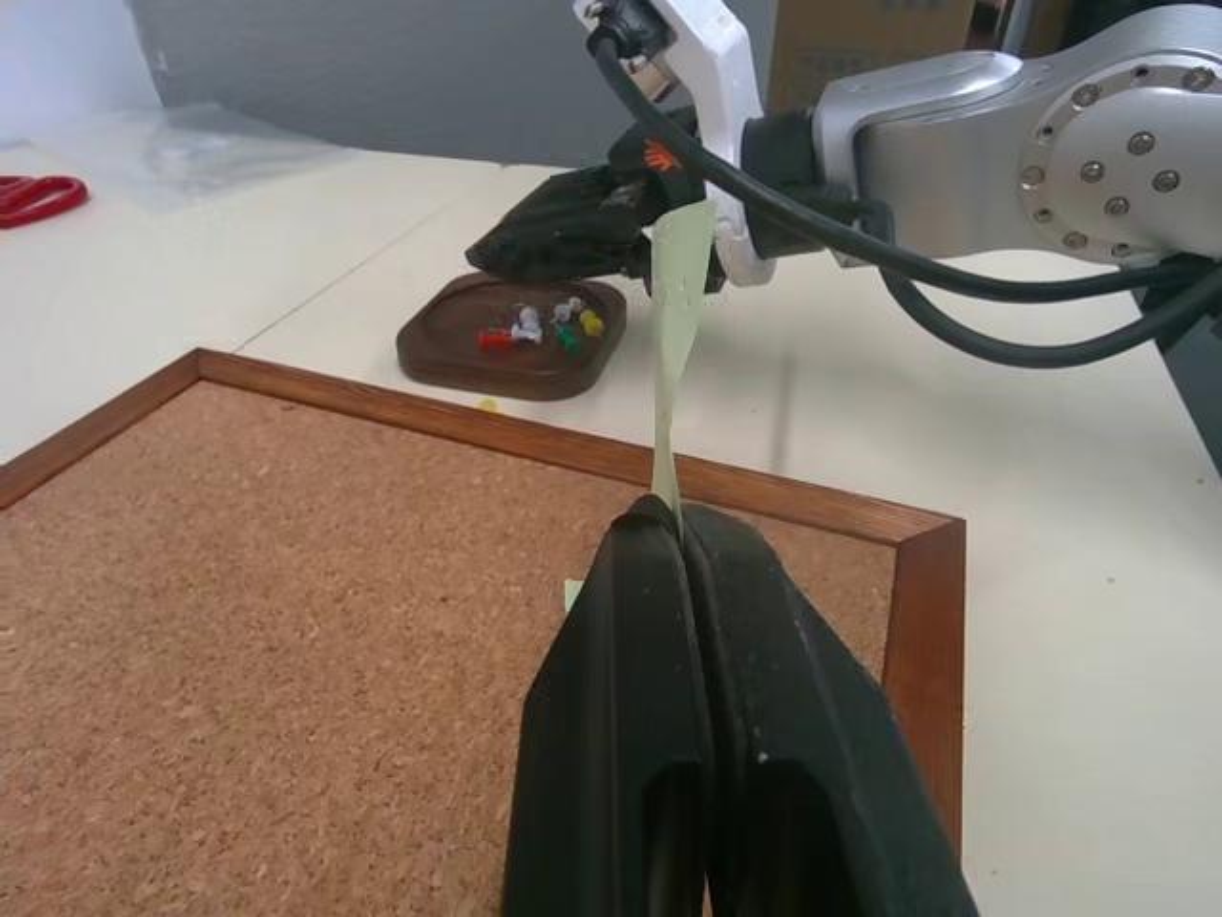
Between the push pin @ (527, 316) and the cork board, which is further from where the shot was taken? Looking at the cork board and the push pin @ (527, 316), the one further back is the push pin.
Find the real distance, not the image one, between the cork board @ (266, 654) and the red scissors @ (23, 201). A string stretched from the cork board @ (266, 654) to the red scissors @ (23, 201) would measure 19.1 inches.
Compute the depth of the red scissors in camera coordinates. The camera is separated from the red scissors by 19.3 inches.
